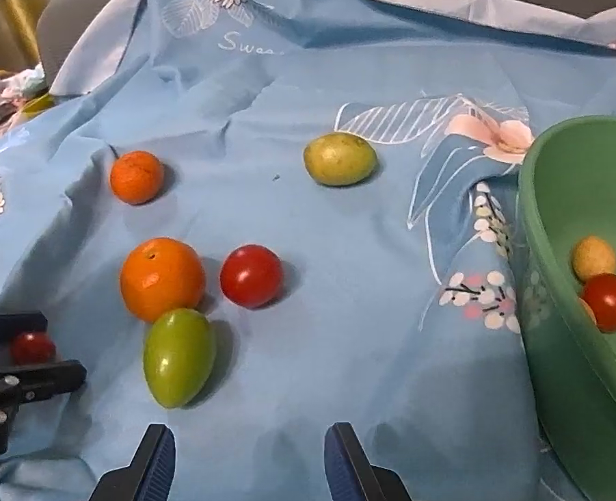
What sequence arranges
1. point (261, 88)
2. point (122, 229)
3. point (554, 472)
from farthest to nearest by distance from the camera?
1. point (261, 88)
2. point (122, 229)
3. point (554, 472)

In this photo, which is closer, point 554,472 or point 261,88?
point 554,472

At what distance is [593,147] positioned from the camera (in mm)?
174

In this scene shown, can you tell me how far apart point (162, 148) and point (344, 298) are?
0.675 feet

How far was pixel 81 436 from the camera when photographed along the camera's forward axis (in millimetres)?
171

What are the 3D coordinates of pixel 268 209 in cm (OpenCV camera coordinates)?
(-2.5, -2.7, 27.5)

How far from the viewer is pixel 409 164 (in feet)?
0.900

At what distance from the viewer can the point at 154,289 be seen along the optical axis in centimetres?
19.5

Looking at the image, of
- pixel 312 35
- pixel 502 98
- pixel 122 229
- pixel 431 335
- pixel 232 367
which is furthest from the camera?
pixel 312 35

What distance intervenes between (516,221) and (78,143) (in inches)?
14.46

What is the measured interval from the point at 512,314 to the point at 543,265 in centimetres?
4.5

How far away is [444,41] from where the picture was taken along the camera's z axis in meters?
0.485

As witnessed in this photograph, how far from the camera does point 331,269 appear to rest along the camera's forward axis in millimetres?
228

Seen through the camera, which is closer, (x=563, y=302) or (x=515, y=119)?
(x=563, y=302)

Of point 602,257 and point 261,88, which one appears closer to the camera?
point 602,257

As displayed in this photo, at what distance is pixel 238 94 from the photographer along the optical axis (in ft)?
1.207

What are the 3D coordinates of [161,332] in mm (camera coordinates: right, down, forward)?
(-64, 35, 175)

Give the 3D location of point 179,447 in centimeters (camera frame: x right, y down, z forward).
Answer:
(-5.5, 8.5, 16.2)

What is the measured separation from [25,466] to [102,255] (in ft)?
0.541

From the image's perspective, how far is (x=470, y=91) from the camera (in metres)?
0.355

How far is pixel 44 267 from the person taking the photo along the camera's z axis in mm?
248

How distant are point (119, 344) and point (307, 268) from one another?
0.112 metres

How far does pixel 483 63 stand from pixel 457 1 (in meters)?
0.127
